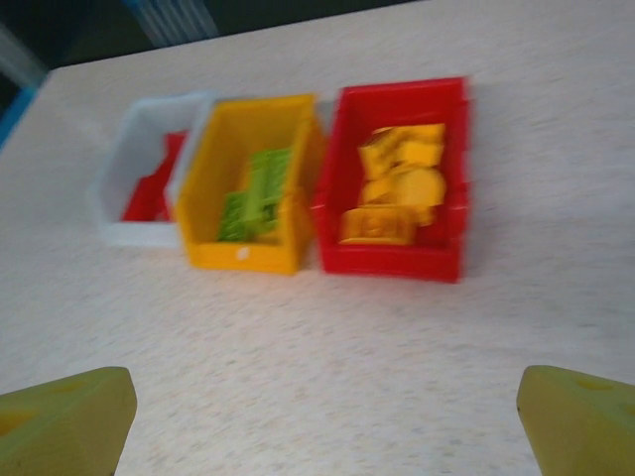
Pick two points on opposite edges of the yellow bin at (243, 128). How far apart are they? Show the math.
Physical span: about 18.1 cm
Opposite edges: (237, 269), (261, 99)
Span in the image = sqrt((261 - 237)^2 + (269 - 99)^2) = 172 px
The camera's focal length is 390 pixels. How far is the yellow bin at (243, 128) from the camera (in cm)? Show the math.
Distance = focal length * physical span / span in the image = 390 * 18.1 / 172 = 41.0 cm
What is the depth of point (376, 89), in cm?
36.8
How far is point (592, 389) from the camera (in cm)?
7.6
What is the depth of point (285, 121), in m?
0.422
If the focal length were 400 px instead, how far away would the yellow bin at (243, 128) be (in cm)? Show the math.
Distance = focal length * physical span / span in the image = 400 * 18.1 / 172 = 42.1 cm
